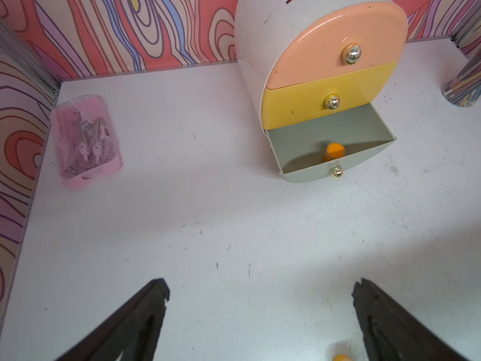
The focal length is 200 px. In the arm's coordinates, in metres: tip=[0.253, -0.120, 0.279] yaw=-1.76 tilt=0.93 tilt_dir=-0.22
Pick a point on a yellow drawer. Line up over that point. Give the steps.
Yellow drawer: at (292, 104)
Going straight down, the gripper lands at: (252, 286)
Error right in the picture ≈ 0.057 m
Error up in the picture ≈ 0.230 m
Picture right, in the arm's axes = (cos(yaw), sin(yaw)) = (cos(-1.76), sin(-1.76)) = (-0.188, -0.982)
Picture up, in the arm's axes = (-sin(yaw), cos(yaw)) = (0.982, -0.188)
Move = error right * picture right + error up * picture up = 0.057 * (-0.188, -0.982) + 0.230 * (0.982, -0.188) = (0.215, -0.099) m
Goal = tip + move = (0.253, -0.120) + (0.215, -0.099) = (0.468, -0.219) m
Distance to move = sqrt(0.215^2 + (-0.099)^2) = 0.237 m
Lined up before moving (within 0.02 m)? 0.237 >= 0.02, so no
